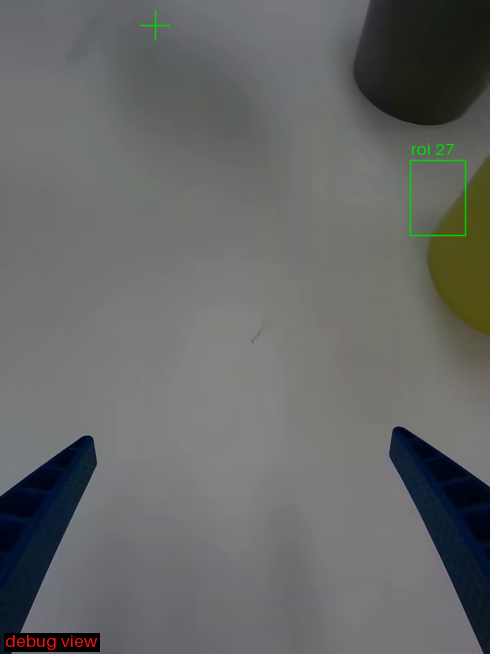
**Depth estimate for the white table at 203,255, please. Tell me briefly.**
Depth: 14.9 inches.

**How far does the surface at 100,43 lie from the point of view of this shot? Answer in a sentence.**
That's 18.5 inches.

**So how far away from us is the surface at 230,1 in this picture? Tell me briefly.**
About 20.5 inches from the camera.

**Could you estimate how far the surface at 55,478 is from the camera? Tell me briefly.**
Approximately 5.1 inches.

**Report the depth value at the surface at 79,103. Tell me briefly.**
Approximately 17.1 inches.

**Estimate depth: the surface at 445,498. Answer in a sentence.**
It's roughly 4.8 inches from the lens.

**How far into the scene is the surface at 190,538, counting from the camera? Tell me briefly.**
Estimated at 11.3 inches.

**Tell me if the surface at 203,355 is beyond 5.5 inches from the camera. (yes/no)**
Yes

